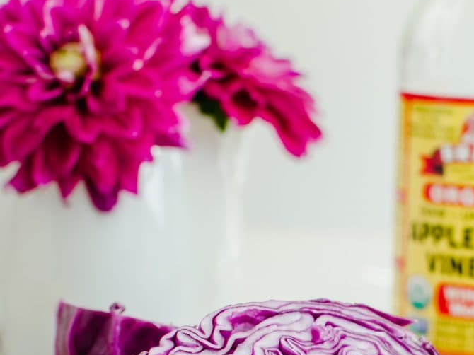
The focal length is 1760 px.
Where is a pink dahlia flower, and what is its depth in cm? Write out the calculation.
Pixel: (251, 83)
Edge pixels: (186, 8), (310, 142)
Size in the image = √((310 − 186)² + (142 − 8)²) = 183 px
Physical size ≈ 9.1 cm
Depth = focal length × physical size ÷ size in the image = 1760 × 9.1 ÷ 183 = 87.5 cm
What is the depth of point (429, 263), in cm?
83.5
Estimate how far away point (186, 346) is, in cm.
64.9
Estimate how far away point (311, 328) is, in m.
0.667
